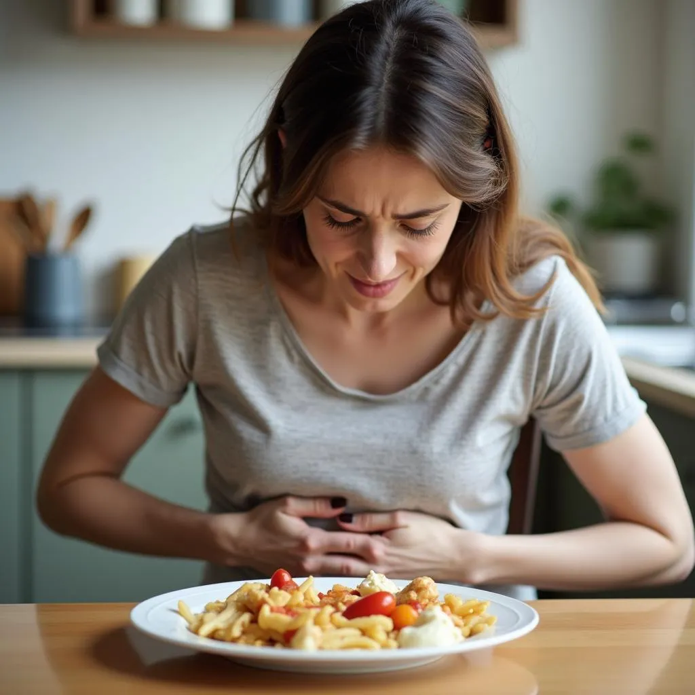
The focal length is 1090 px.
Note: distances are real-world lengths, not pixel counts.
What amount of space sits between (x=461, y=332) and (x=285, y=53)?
195cm

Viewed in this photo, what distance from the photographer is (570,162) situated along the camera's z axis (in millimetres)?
3262

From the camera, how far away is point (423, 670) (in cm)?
85

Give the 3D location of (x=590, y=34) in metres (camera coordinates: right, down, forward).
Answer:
(0.71, -0.91, 3.20)

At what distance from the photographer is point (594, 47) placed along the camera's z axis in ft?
10.5

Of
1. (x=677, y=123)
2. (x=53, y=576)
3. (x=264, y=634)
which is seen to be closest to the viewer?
(x=264, y=634)

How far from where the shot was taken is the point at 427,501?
52.5 inches

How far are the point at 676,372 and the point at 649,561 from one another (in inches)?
26.4

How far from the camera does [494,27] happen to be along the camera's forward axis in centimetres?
299

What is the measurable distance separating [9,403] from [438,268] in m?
1.39

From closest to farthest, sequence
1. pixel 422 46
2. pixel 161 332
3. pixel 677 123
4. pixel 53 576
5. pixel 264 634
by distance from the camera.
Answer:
1. pixel 264 634
2. pixel 422 46
3. pixel 161 332
4. pixel 53 576
5. pixel 677 123

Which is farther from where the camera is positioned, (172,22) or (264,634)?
(172,22)

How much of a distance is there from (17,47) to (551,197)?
1.59 m

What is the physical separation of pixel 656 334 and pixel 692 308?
12.6 inches

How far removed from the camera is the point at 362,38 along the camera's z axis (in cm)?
118

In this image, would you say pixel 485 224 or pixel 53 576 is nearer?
pixel 485 224

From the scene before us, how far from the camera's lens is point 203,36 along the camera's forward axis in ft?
9.59

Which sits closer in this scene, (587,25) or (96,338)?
(96,338)

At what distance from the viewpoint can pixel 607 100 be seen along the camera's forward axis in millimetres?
3242

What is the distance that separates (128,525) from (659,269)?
229 centimetres

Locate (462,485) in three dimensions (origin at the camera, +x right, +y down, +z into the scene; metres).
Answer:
(0.14, 0.17, 1.33)

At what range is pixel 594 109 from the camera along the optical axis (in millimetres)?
3242

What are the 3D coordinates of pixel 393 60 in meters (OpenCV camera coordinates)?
(0.05, -0.30, 1.16)
